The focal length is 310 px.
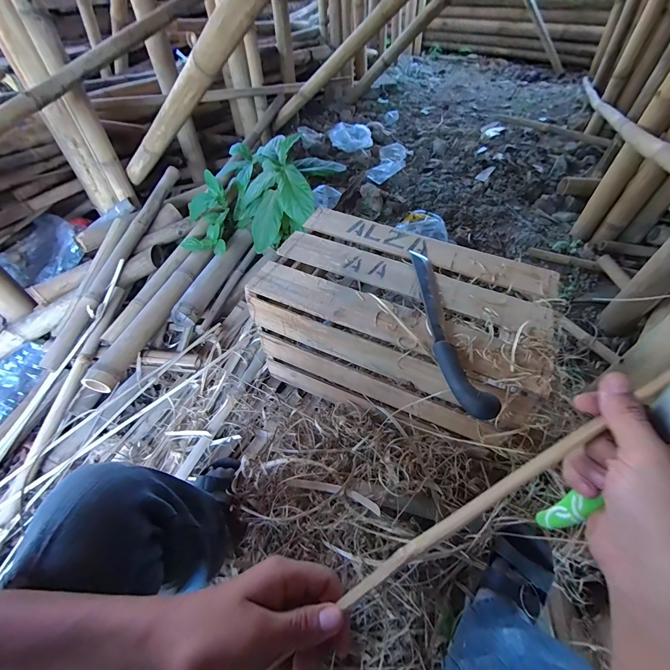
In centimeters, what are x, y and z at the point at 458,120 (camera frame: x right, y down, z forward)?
(85.7, -148.5, 215.4)

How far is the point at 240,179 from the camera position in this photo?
1210 millimetres

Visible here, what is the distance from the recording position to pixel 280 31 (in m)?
1.688

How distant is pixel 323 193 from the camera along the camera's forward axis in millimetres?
1284

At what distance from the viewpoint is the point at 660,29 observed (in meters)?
1.414

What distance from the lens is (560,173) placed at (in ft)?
5.377

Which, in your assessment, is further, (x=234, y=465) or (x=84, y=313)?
(x=84, y=313)

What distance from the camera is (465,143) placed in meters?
1.891

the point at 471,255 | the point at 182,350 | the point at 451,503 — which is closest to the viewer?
the point at 451,503

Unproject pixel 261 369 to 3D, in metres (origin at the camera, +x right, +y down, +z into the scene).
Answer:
(-0.222, 0.104, 0.937)

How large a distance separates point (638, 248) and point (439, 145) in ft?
3.835

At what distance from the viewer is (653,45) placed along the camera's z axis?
1453 millimetres

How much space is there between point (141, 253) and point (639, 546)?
1313 millimetres

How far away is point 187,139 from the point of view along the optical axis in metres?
1.407

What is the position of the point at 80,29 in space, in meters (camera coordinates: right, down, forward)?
(-1.498, -1.795, 1.826)

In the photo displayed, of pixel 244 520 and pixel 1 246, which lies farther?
pixel 1 246

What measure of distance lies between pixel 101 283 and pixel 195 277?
0.886 ft

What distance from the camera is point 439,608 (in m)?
0.600

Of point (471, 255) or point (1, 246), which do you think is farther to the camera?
point (1, 246)

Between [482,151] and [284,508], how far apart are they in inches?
82.86

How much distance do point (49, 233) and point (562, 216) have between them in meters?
2.209

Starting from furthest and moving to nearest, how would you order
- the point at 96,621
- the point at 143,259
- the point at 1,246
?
1. the point at 1,246
2. the point at 143,259
3. the point at 96,621

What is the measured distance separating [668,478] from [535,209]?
64.50 inches
